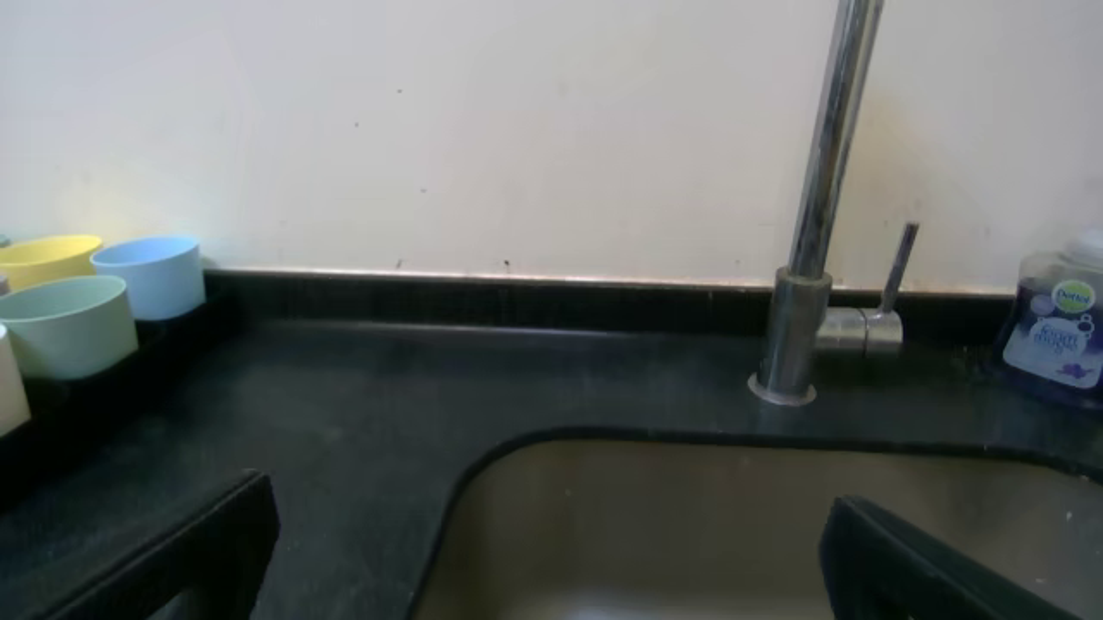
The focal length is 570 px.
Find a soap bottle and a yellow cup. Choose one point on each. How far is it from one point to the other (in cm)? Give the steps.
Soap bottle: pixel (1046, 353), depth ≈ 38.7 cm
Yellow cup: pixel (47, 259), depth ≈ 46.9 cm
Difference in the image plane ≈ 76.8 cm
Depth difference = 46.9 - 38.7 = 8.2 cm
Straight-line distance = √(difference in the image plane² + depth difference²) = √(76.8² + 8.2²) = 77.2 cm
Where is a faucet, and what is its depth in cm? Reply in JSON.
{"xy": [810, 326], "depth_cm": 37.2}
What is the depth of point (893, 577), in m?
0.08
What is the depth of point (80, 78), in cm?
47.4
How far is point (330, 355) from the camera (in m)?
0.46
